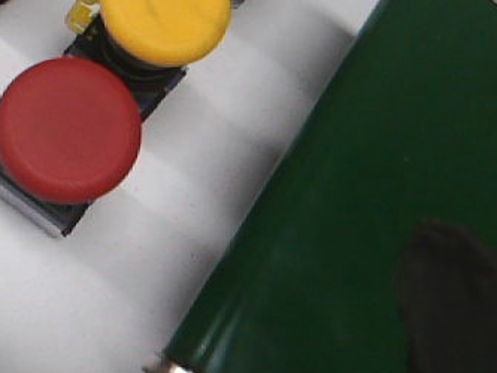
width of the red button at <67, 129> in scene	4 centimeters
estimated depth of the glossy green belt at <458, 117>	22 centimeters
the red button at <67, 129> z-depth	19 centimeters
